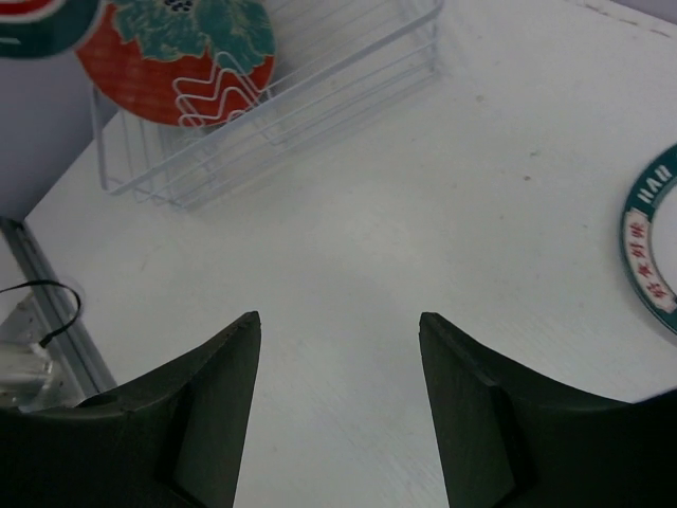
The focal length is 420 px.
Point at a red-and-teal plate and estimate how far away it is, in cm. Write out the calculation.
Position in the image: (161, 57)
Edge pixels: (81, 62), (274, 62)
Size in the image = 274 - 81 = 193 px
True size ≈ 21.0 cm
Distance from the camera = focal length * true size / size in the image = 420 * 21.0 / 193 = 45.7 cm
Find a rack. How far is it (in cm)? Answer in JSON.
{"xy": [325, 42], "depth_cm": 54.7}
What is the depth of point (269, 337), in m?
0.455
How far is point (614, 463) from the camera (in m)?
0.048
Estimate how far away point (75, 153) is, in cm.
69.0
